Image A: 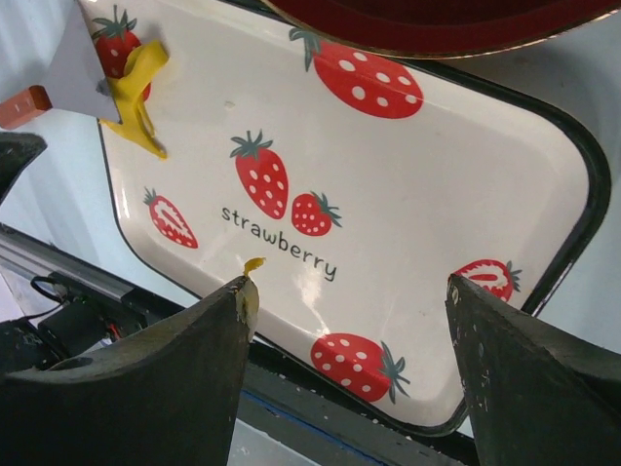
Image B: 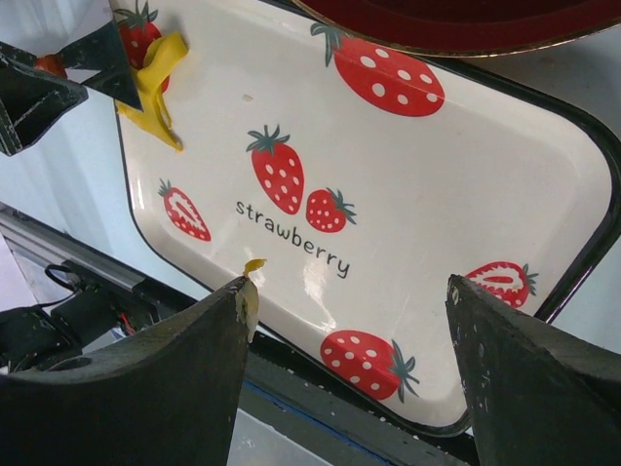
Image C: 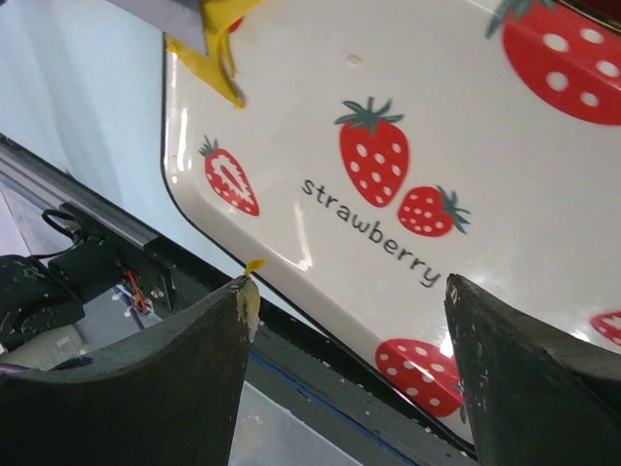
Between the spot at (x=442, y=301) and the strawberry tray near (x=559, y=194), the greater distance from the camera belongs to the spot at (x=442, y=301).
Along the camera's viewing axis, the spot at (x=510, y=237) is 8.3 inches out.
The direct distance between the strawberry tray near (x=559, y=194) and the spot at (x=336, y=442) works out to 14.0 inches.
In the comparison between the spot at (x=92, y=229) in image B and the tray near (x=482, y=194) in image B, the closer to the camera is the tray near (x=482, y=194) in image B.
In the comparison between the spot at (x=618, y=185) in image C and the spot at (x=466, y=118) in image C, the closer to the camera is the spot at (x=618, y=185) in image C.
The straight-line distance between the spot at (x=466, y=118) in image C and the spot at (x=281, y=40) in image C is 4.5 inches.
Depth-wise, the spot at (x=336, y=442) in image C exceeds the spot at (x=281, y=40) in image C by 7.7 inches.
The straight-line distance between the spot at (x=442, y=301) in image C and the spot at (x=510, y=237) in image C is 2.7 inches.
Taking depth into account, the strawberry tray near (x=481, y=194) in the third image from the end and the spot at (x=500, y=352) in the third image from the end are 5.5 inches apart.
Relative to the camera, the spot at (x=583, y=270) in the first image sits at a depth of 8.0 inches.
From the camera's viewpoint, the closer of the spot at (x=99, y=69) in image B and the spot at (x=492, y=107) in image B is the spot at (x=492, y=107) in image B.
